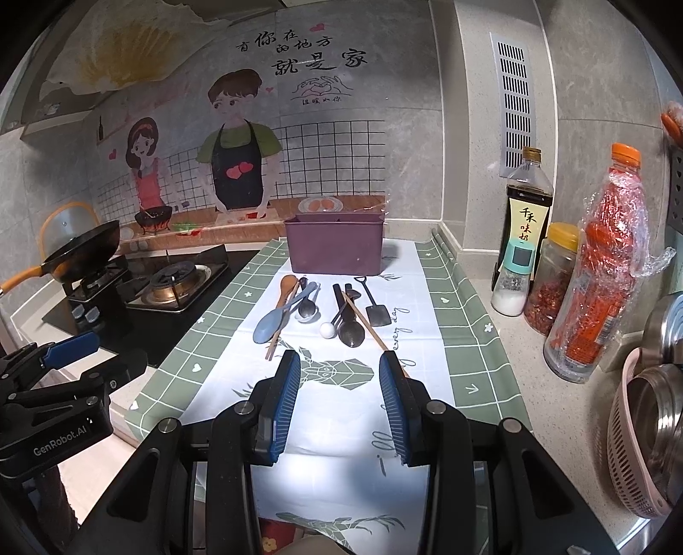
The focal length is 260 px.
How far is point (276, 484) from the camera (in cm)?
18.0
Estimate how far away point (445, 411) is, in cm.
7.3
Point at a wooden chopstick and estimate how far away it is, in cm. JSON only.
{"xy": [273, 342], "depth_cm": 34.6}
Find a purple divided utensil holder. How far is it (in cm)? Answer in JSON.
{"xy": [342, 243], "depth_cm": 47.9}
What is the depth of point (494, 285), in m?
0.415
